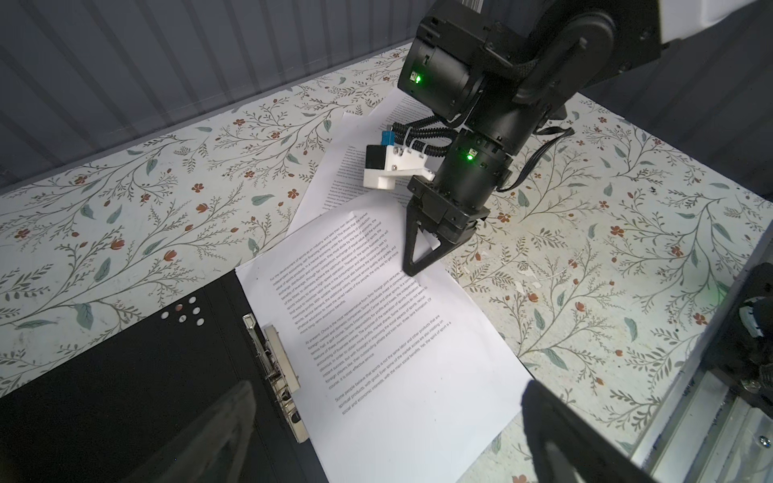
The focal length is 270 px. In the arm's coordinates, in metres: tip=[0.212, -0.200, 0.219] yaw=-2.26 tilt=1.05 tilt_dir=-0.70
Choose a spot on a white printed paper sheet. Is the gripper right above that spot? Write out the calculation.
White printed paper sheet: at (389, 347)
Going straight down, the gripper lands at: (381, 421)
Error right in the image ≈ 0.008 m
Error up in the image ≈ 0.065 m
Image right, in the arm's axes = (cos(yaw), sin(yaw)) = (cos(-2.26), sin(-2.26)) = (-0.636, -0.772)
Image up, in the arm's axes = (-sin(yaw), cos(yaw)) = (0.772, -0.636)
Move = error right × image right + error up × image up = 0.008 × (-0.636, -0.772) + 0.065 × (0.772, -0.636) = (0.045, -0.048) m
Target = tip + move = (0.212, -0.200) + (0.045, -0.048) = (0.257, -0.248) m
Distance to move = √(0.045² + (-0.048)²) = 0.066 m
Lined up (within 0.02 m)? 0.066 ≥ 0.02, so no
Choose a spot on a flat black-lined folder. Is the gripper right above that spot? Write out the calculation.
Flat black-lined folder: at (125, 376)
Going straight down, the gripper lands at: (381, 421)
Error right in the image ≈ -0.263 m
Error up in the image ≈ 0.039 m
Image right, in the arm's axes = (cos(yaw), sin(yaw)) = (cos(-2.26), sin(-2.26)) = (-0.636, -0.772)
Image up, in the arm's axes = (-sin(yaw), cos(yaw)) = (0.772, -0.636)
Move = error right × image right + error up × image up = -0.263 × (-0.636, -0.772) + 0.039 × (0.772, -0.636) = (0.197, 0.178) m
Target = tip + move = (0.212, -0.200) + (0.197, 0.178) = (0.409, -0.022) m
Distance to move = √(0.197² + 0.178²) = 0.266 m
Lined up (within 0.02 m)? 0.266 ≥ 0.02, so no
